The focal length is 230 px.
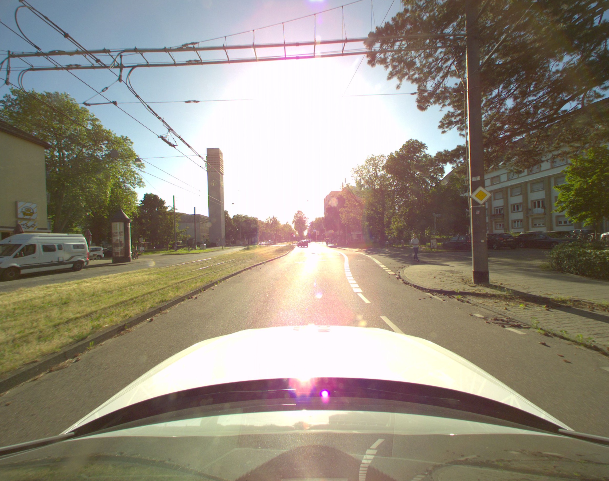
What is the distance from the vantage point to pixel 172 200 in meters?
49.0

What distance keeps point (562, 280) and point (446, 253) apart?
42.5 ft

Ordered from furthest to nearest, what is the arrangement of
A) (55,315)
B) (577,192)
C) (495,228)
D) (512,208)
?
1. (495,228)
2. (512,208)
3. (577,192)
4. (55,315)

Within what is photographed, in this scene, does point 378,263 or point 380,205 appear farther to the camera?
point 380,205

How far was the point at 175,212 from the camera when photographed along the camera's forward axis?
5239cm

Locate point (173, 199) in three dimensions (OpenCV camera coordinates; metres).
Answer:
(-29.19, -8.38, 49.09)

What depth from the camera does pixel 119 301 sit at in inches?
215

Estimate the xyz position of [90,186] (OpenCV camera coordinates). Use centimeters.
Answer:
(-2887, -687, 3012)

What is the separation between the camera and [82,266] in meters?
17.7

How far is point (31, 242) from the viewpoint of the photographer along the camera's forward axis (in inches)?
571

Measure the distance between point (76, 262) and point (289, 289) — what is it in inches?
792

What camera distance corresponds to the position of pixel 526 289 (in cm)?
605

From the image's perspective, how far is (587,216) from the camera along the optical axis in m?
23.1

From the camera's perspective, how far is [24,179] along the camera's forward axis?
22.4 m

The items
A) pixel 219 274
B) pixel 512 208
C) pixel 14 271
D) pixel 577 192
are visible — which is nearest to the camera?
pixel 219 274

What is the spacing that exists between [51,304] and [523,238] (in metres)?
31.7

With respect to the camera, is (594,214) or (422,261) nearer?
(422,261)

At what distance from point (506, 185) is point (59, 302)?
61.4 meters

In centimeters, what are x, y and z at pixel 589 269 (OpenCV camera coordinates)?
(833, 88, 676)

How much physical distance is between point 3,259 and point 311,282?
724 inches

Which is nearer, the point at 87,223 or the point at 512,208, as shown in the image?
the point at 512,208

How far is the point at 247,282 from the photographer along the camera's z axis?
340 inches

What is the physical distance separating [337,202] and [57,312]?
194 ft
